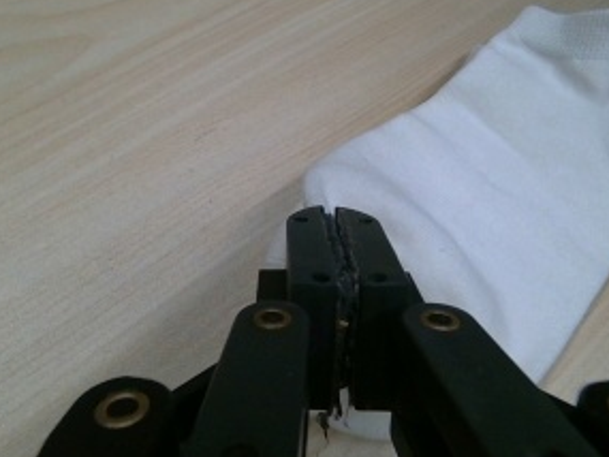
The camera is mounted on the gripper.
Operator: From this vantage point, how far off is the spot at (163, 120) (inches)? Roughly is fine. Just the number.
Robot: 6
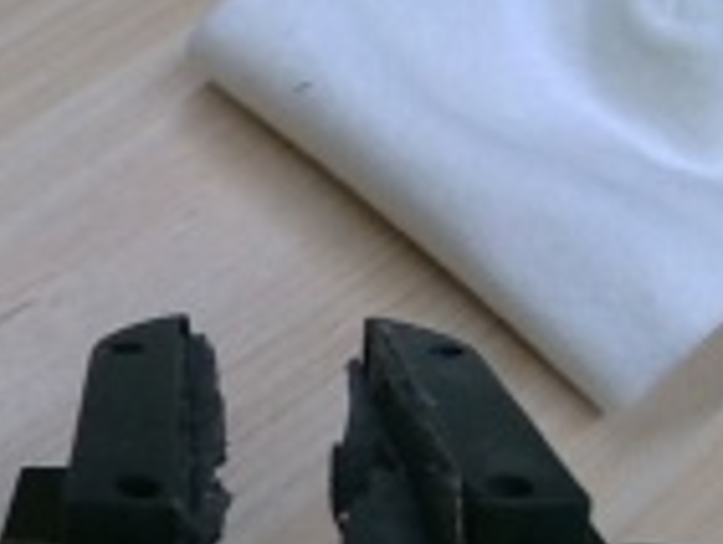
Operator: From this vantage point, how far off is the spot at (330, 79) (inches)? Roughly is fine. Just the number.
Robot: 6
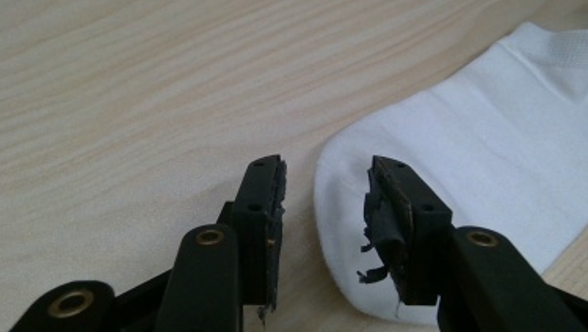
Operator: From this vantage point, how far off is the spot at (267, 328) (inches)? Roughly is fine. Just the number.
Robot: 4
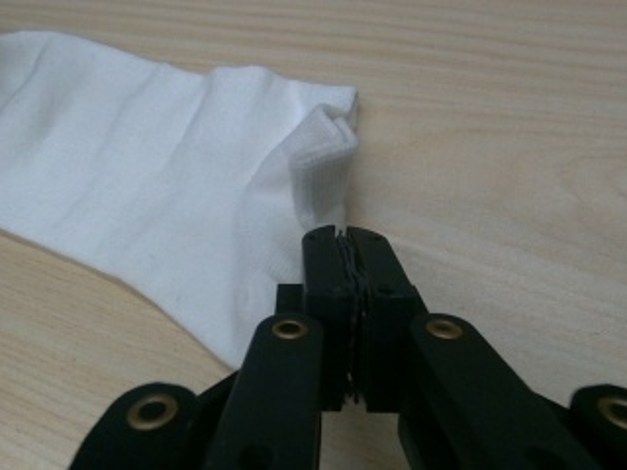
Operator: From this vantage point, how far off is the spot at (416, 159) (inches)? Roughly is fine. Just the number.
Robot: 5
